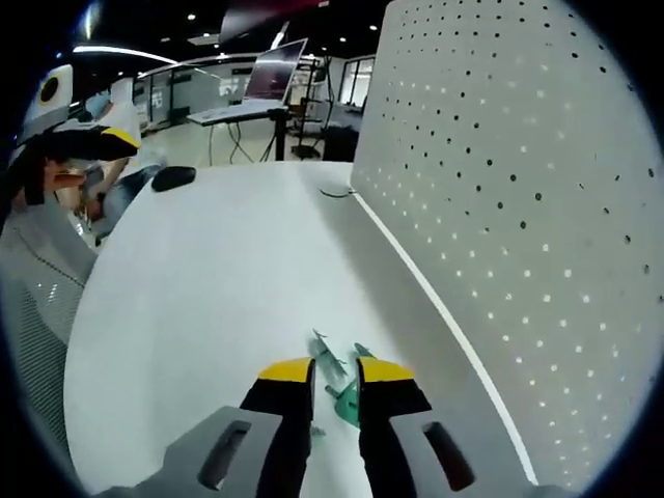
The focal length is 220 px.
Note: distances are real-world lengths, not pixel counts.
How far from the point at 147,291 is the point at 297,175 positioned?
337 mm

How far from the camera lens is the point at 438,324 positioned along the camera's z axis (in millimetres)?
198

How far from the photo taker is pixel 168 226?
24.1cm

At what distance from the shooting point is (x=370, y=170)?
313mm

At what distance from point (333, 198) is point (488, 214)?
0.834 ft

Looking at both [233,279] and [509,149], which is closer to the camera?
[509,149]

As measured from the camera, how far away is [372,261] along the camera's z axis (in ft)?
0.833

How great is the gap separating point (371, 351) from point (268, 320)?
0.091 m

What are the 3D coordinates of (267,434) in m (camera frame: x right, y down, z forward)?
(-0.021, 0.053, 0.048)

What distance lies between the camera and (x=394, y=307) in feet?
0.683

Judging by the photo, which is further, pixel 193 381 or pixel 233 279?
pixel 233 279

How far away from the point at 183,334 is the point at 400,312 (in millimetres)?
202

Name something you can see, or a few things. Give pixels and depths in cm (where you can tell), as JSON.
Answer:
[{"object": "desk", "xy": [208, 301], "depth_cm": 17.5}, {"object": "green hooks", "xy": [348, 404], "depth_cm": 12.9}, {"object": "perforated panel", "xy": [520, 188]}]

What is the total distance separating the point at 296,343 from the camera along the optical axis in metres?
0.165

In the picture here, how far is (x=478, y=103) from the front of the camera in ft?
0.403

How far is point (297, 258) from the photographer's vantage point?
0.778ft

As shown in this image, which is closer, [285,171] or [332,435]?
[332,435]

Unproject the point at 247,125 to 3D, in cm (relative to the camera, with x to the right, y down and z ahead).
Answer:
(-156.6, -234.6, 316.6)
